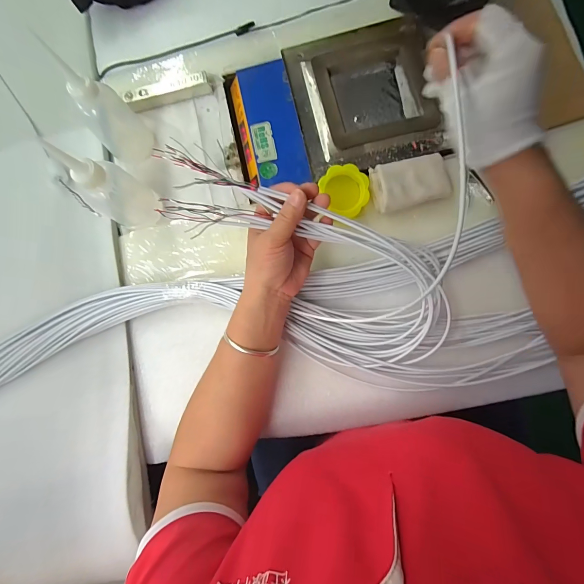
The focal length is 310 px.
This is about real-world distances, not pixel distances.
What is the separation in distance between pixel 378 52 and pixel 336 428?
503 millimetres

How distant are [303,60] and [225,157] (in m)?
0.174

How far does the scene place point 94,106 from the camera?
36.4cm

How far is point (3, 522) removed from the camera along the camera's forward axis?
355 mm

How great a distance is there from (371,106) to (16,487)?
647 mm

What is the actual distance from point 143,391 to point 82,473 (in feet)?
0.350

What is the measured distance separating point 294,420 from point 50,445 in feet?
0.979

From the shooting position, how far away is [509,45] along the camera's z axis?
0.232 metres

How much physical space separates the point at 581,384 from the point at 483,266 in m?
0.152

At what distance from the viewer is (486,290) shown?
37.8 centimetres

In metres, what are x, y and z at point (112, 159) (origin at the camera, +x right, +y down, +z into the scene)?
(-0.263, -0.194, 0.451)

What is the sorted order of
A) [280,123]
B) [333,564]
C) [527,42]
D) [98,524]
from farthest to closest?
1. [280,123]
2. [98,524]
3. [527,42]
4. [333,564]

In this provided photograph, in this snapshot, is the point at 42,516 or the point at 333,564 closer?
the point at 333,564

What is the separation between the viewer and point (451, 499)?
0.681 feet

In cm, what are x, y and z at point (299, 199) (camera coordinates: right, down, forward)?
(0.7, -8.8, 29.5)

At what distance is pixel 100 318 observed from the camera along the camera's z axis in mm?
386

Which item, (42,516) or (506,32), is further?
(42,516)

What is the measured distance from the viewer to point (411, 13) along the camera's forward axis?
426 millimetres

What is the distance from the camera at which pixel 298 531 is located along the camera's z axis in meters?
0.229

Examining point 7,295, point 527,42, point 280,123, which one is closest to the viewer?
point 527,42

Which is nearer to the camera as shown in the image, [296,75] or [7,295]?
[296,75]

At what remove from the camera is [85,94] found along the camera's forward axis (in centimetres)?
35.0

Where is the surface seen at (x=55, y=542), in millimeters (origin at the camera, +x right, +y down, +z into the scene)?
(-259, 274, 337)
